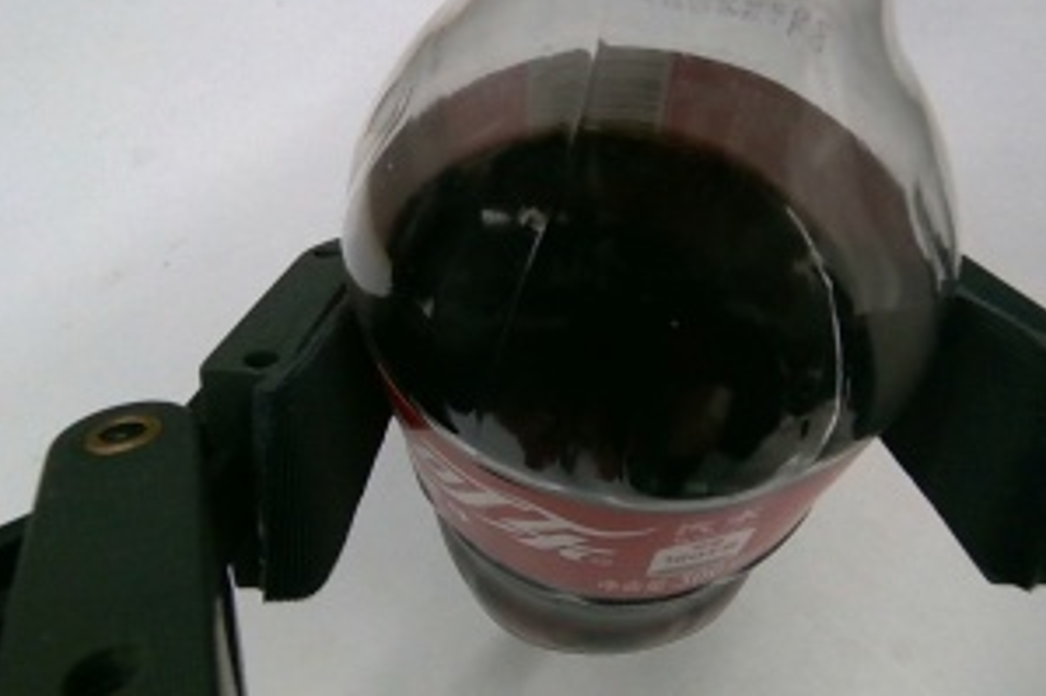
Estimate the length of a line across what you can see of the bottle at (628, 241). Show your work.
Real span ~ 6.9 cm
Endpoints: (349, 220), (955, 267)
Span in pixels = sqrt((955 - 349)**2 + (267 - 220)**2) = 608 px
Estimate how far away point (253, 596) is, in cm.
19.0
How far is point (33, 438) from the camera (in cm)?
20.8
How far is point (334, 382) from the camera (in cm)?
8.3
